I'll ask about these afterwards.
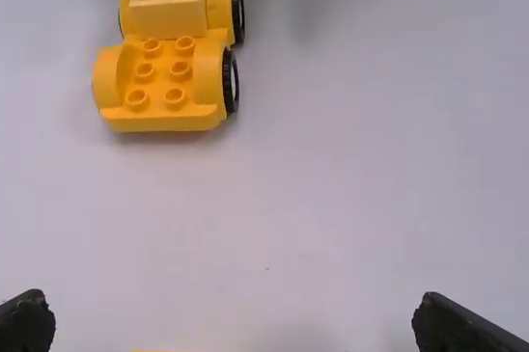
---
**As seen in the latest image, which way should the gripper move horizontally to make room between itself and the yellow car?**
right

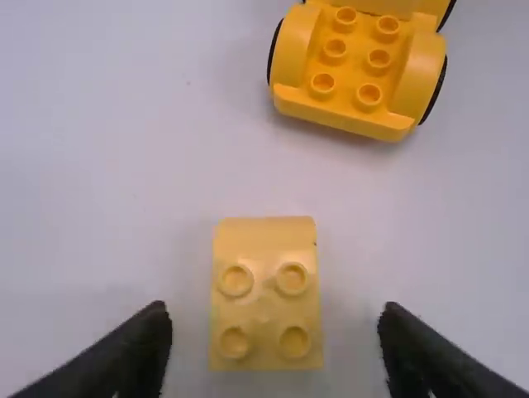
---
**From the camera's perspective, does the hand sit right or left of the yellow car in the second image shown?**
left

